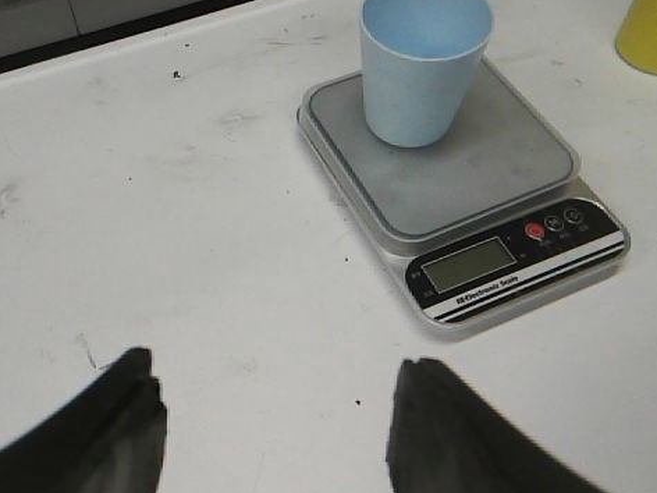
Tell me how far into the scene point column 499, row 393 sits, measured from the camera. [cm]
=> That's 39.3cm.
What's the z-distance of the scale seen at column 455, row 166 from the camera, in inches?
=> About 17.3in.
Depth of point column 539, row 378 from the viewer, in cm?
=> Estimated at 40.0cm.
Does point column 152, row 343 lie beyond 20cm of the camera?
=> yep
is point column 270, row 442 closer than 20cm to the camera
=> nope
